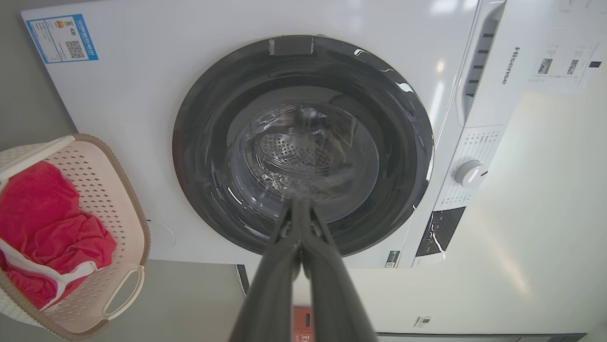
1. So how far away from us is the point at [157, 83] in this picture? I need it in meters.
0.461 meters
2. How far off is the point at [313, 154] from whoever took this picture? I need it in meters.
0.565 meters
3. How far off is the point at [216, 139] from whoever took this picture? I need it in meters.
0.496 meters
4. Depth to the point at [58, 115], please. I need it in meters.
0.491 meters
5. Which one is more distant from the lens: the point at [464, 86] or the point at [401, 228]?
the point at [401, 228]
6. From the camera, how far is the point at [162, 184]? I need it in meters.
0.569 meters
